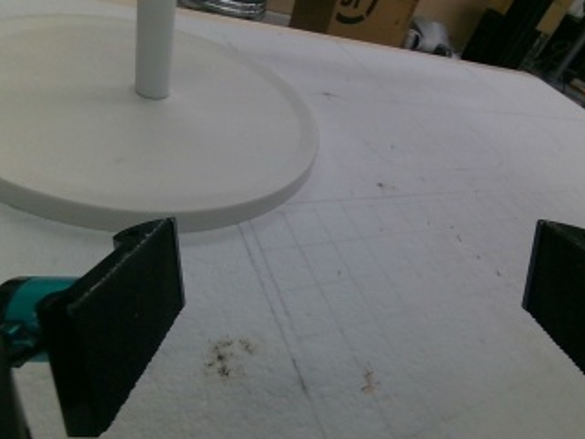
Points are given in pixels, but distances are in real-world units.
How far apart, point to point, are pixel (63,94) and pixel (397,59)? Reply in plain English.
42.6 cm

How far apart, point to point, are pixel (340,321) and pixel (324,53)? Reply in plain English.
36.5 cm

How far apart, point to point, are pixel (397,81) and pixel (553,209)? Reply in plain English.
22.5 cm

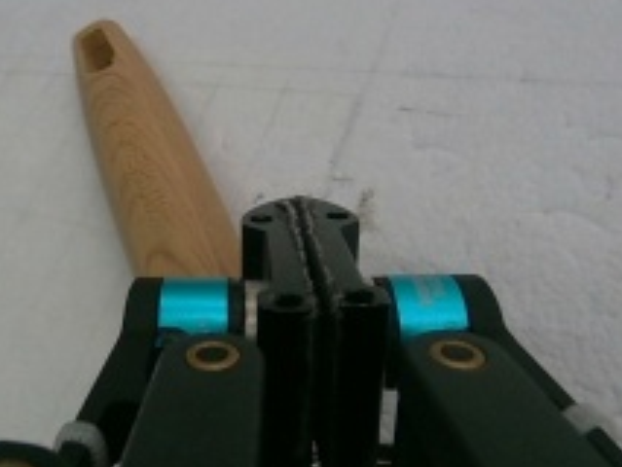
How far apart, point to point, are pixel (442,94) and pixel (600,208)? Reply in plain English.
4.3 cm

How far apart, point to point, are pixel (170,144) and pixel (124,62)? Reply in plain English.
4.0 cm

How far apart, point to point, are pixel (524,296) and pixel (83,421)? Reply in plain English.
8.3 cm

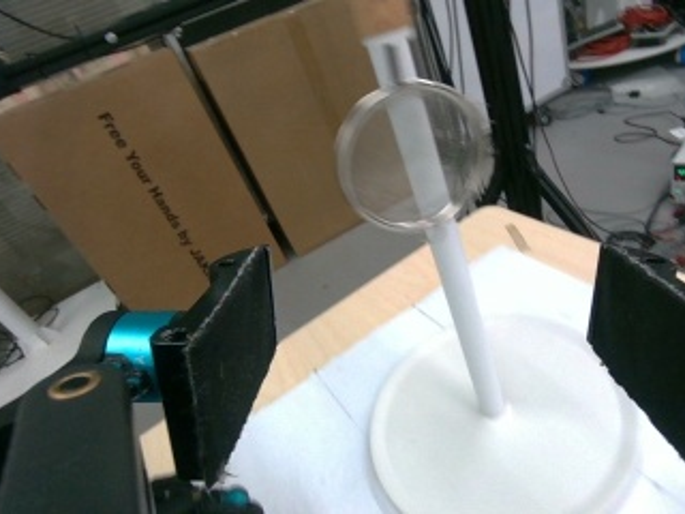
How far apart, point to point, are pixel (649,180) and pixel (63,123)? Reply in plain English.
202.3 cm

How far apart, point to point, are pixel (566,69) and pixel (97,375)? Reply in plain English.
268.2 cm

How far apart, point to point, are pixel (606,108) and pixel (606,225)? Reply in plain English.
101.6 cm

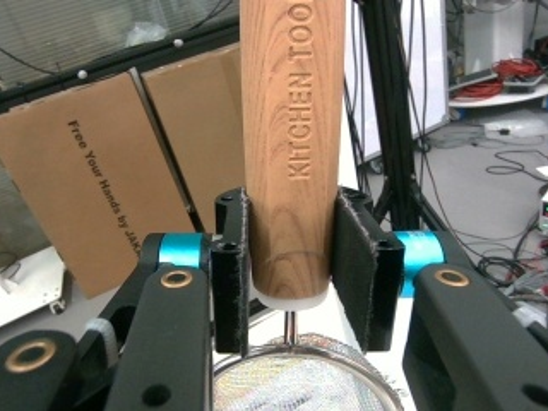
How far apart, point to point, are pixel (154,57) and pixel (530,101)? Reply in plain English.
256.9 cm

How far apart, point to point, are pixel (96,55) and pixel (473,115)? Reply in plain English.
239.8 cm

How far apart, point to point, are pixel (110,144) and pixel (41,57)? Reply in plain English.
74.3 cm

